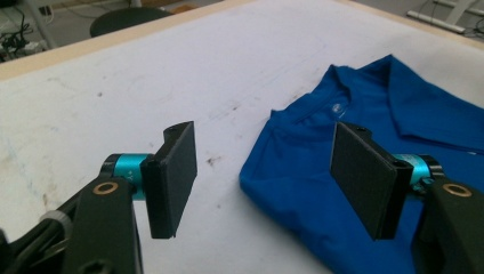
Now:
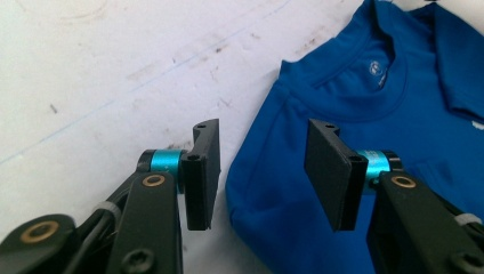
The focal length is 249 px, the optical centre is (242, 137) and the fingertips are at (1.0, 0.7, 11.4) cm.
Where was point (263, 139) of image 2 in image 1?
[260, 152]
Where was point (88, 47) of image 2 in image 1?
[164, 114]
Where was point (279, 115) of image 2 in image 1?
[269, 139]
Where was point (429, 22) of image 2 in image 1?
[381, 74]
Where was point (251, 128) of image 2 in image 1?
[253, 147]
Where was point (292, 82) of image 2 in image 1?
[277, 121]
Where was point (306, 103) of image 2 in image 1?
[286, 131]
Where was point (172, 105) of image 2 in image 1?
[209, 139]
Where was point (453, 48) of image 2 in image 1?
[400, 89]
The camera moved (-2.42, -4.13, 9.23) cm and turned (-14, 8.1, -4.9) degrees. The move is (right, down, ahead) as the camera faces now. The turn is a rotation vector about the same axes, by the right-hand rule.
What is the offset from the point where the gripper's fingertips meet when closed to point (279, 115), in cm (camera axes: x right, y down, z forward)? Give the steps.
In image 1: (269, 139)
Lens distortion: small
Corrected for the turn = (269, 139) rotated by (14, -8.1, 4.9) degrees = (236, 78)
Shift in x = 236 - 279 = -43 px
Pixels from centre = 236 - 242 = -6 px
Depth = (focal length · move right - pixels from centre · move ahead) / shift = (249 · (-2.42) - (-6) · 9.23) / (-43) = (-602.58 - (-55.38)) / (-43) = -547.2 / (-43) = 12.7 cm
Right of the camera = (x - centre x) · depth / focal length = (279 - 242) · 12.7 / 249 = 1.9 cm
Down from the camera = (y - centre y) · depth / focal length = (115 - 137) · 12.7 / 249 = -1.1 cm
Offset = (right, down, depth) - fingertips = (1.9, -1.1, 12.7) - (1.0, 0.7, 11.4) = (0.9, -1.8, 1.3) cm
Between the fingers? no
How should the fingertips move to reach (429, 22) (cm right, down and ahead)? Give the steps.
In image 1: (381, 74)
Lens distortion: small
Corrected for the turn = (381, 74) rotated by (14, -8.1, 4.9) degrees = (355, 22)
Shift in x = 355 - 429 = -74 px
Pixels from centre = 355 - 242 = 113 px
Depth = (focal length · move right - pixels from centre · move ahead) / shift = (249 · (-2.42) - 113 · 9.23) / (-74) = (-602.58 - 1042.99) / (-74) = -1645.57 / (-74) = 22.2 cm
Right of the camera ≈ 16.9 cm
Down from the camera ≈ -10.4 cm
Offset = (right, down, depth) - fingertips = (16.9, -10.4, 22.2) - (1.0, 0.7, 11.4) = (15.9, -11.1, 10.8) cm
Between the fingers? no
